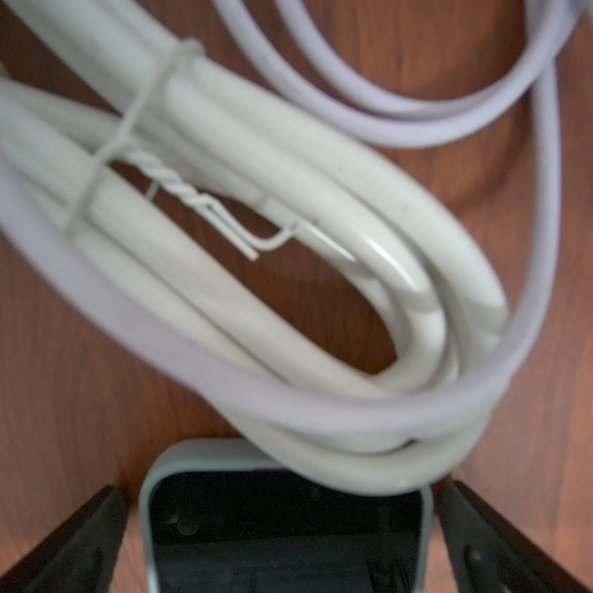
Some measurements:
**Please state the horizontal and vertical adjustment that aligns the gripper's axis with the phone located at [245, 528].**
You'd go 0.4 inches to the left and 0.1 inches down.

